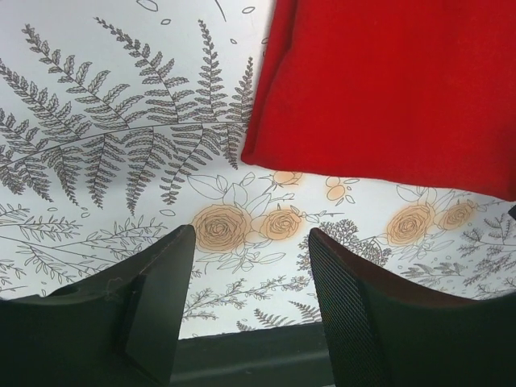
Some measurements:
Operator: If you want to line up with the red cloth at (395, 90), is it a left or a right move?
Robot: right
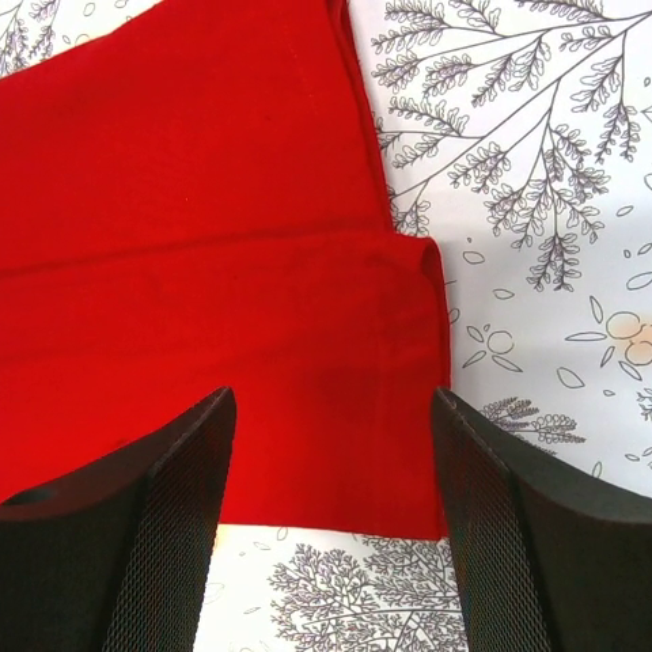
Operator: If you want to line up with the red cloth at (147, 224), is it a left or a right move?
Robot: left
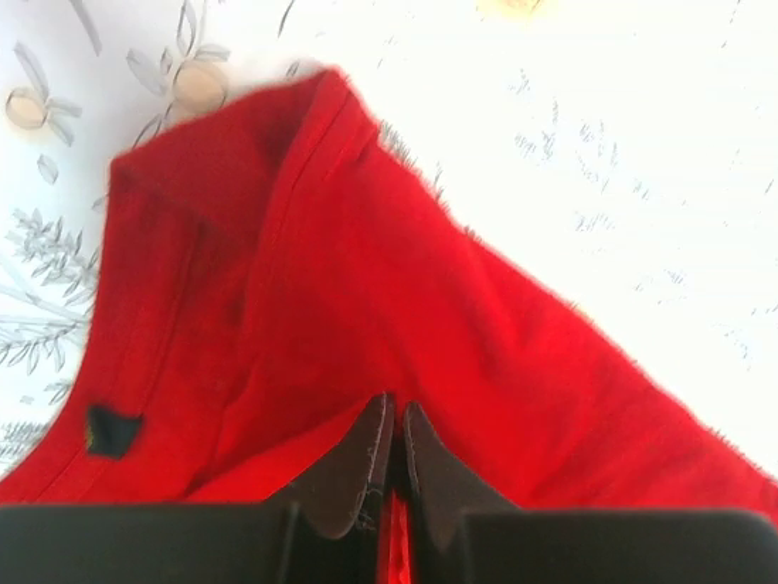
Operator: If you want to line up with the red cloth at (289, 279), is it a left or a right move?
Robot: left
